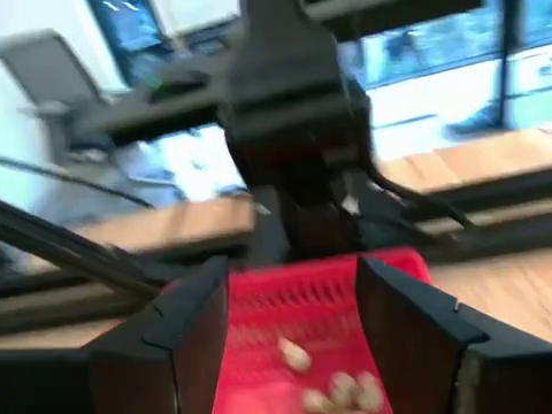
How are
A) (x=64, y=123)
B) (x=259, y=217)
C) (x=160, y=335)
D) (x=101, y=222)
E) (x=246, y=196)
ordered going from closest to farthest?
(x=160, y=335) < (x=259, y=217) < (x=246, y=196) < (x=101, y=222) < (x=64, y=123)

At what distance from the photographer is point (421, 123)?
2458 mm

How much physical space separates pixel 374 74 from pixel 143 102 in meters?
2.765

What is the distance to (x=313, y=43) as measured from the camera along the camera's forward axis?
207 mm

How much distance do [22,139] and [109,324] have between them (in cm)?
312.5

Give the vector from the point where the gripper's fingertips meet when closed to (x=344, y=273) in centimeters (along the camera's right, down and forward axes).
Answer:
(3.4, 2.1, 11.2)

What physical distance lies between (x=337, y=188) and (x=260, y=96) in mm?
82

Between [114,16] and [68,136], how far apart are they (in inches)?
53.97

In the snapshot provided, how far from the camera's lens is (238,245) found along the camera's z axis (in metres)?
0.324

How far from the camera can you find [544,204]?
0.291m

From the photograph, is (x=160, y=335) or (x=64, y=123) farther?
(x=64, y=123)

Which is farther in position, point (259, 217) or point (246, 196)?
point (246, 196)

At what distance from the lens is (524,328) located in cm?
21.8

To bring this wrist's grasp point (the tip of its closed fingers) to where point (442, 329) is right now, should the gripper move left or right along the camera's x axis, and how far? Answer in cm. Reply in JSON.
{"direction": "right", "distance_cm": 2.2}

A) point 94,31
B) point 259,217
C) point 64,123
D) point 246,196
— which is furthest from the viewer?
point 94,31

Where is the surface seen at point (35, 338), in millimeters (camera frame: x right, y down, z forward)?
(-211, 115, 315)

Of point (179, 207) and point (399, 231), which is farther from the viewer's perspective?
point (179, 207)

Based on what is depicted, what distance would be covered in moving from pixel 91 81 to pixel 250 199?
2323mm

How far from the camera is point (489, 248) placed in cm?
26.6

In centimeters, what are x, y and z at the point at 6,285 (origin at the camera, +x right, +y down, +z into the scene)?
(-27.3, 8.0, 36.2)

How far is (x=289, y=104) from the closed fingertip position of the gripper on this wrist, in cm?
12.1

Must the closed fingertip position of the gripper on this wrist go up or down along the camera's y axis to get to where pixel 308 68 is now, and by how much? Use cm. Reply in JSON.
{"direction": "up", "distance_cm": 9.4}

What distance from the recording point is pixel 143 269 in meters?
0.292

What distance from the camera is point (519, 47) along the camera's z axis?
2.747 meters

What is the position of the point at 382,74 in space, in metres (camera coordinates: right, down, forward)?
(0.882, -1.105, 3.115)

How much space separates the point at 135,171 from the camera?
2809 mm

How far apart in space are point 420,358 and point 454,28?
10.936 feet
